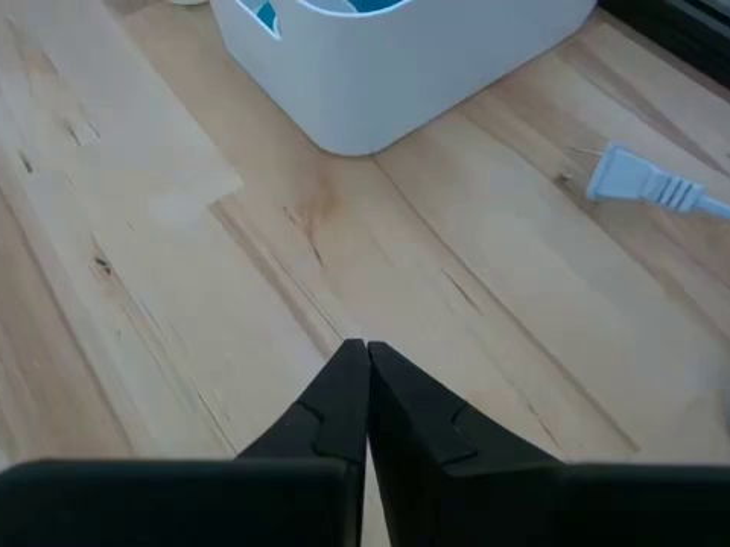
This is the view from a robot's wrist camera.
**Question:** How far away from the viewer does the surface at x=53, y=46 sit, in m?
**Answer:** 0.267 m from the camera.

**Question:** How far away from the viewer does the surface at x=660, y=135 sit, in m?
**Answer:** 0.249 m from the camera.

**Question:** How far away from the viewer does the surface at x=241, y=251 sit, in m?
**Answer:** 0.212 m from the camera.

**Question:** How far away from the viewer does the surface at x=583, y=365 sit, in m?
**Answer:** 0.196 m from the camera.

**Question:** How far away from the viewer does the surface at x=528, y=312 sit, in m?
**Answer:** 0.205 m from the camera.

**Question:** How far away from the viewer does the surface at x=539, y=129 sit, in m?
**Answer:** 0.249 m from the camera.

